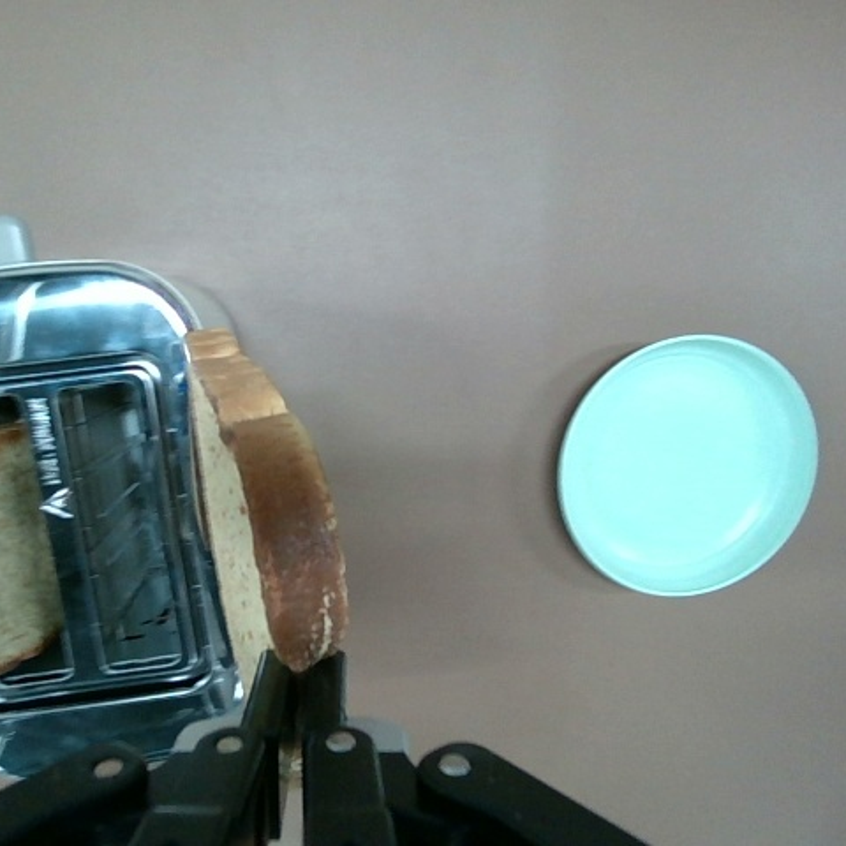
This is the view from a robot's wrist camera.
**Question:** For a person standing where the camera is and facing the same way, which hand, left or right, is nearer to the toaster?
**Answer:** left

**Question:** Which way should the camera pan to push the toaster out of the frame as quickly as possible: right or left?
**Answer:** right

